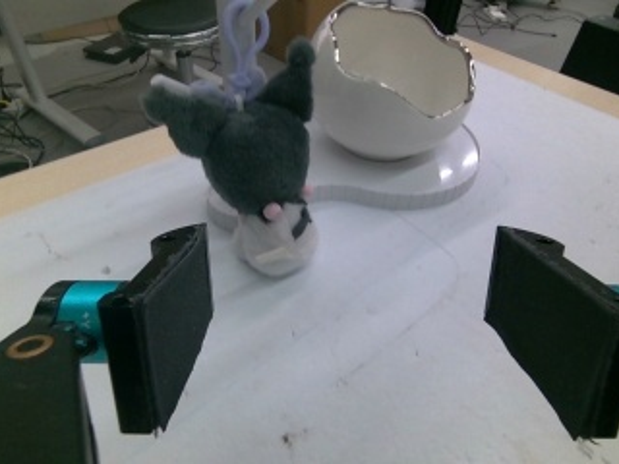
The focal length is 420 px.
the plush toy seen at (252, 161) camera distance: 217 millimetres
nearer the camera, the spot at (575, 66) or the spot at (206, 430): the spot at (206, 430)
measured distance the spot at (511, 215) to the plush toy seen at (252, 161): 220 millimetres
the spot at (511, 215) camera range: 328 millimetres
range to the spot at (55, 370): 58 millimetres
